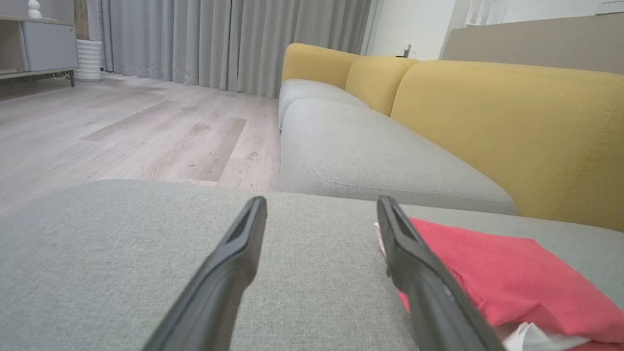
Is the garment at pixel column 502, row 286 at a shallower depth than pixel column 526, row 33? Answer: Yep
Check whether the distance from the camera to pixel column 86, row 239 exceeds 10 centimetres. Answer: Yep
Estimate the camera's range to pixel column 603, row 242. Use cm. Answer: It's roughly 42.8 centimetres from the lens.
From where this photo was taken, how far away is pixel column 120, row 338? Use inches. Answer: Estimated at 6.7 inches.
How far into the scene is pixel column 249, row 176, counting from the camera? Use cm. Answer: 129.5 centimetres or so.
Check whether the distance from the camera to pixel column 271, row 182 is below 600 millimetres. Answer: Nope
